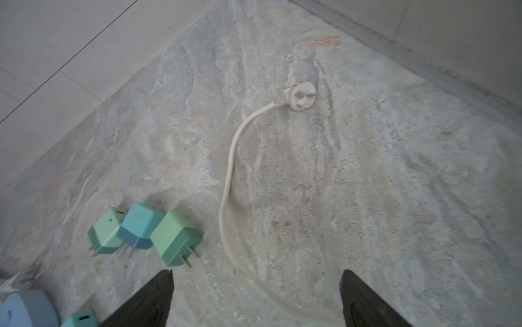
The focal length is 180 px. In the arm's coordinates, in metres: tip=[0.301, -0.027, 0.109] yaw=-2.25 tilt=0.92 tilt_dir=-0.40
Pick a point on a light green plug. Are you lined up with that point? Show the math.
Light green plug: at (174, 239)
Going straight down, the gripper lands at: (284, 270)
Gap right in the image ≈ -0.115 m
Gap up in the image ≈ 0.031 m
Image right, in the arm's axes = (cos(yaw), sin(yaw)) = (cos(-2.25), sin(-2.25)) = (-0.628, -0.778)
Image up, in the arm's axes = (-sin(yaw), cos(yaw)) = (0.778, -0.628)
Move = gap right × image right + gap up × image up = -0.115 × (-0.628, -0.778) + 0.031 × (0.778, -0.628) = (0.096, 0.070) m
Target = tip + move = (0.301, -0.027) + (0.096, 0.070) = (0.397, 0.043) m
Distance to move = √(0.096² + 0.070²) = 0.119 m
Lined up (within 0.02 m)? 0.119 ≥ 0.02, so no
